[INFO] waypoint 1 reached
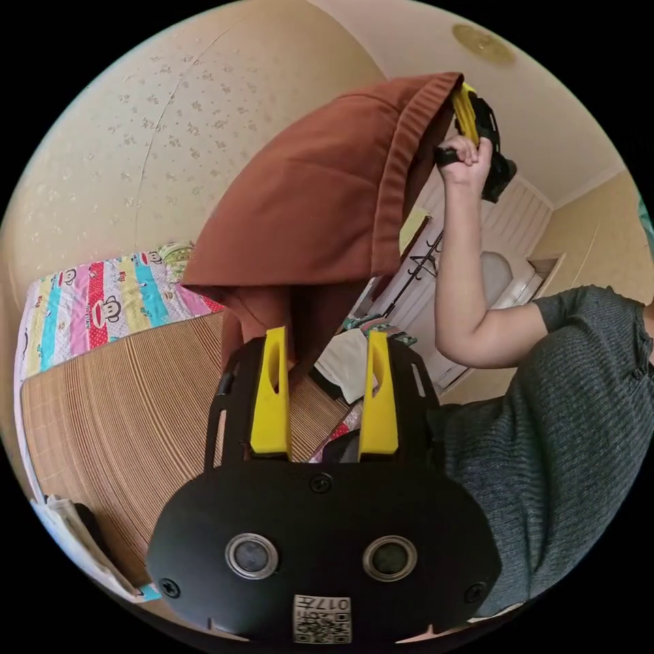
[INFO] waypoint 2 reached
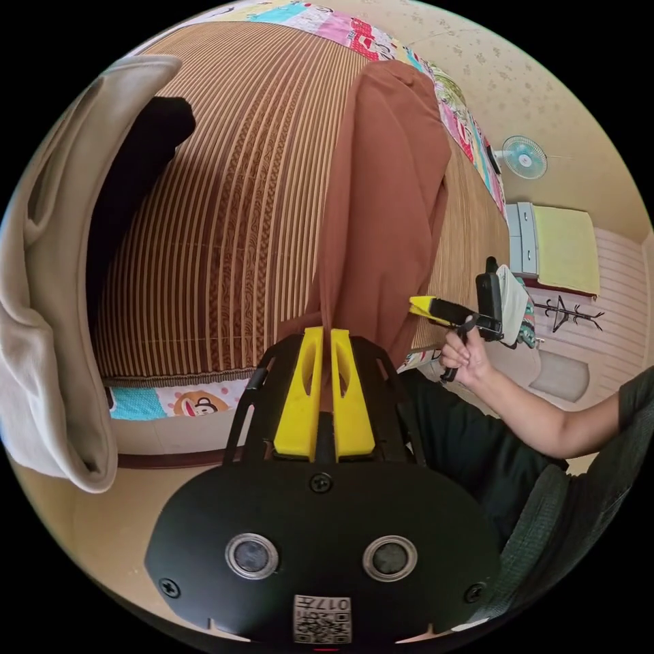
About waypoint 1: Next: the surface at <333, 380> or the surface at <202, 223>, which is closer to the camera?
Out of the surface at <333, 380> and the surface at <202, 223>, closest to the camera is the surface at <333, 380>.
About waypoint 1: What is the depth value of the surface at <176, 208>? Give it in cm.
The z-distance from the camera to the surface at <176, 208> is 85.8 centimeters.
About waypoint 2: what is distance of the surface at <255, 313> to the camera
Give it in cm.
The surface at <255, 313> sits 23.2 centimeters from the camera.
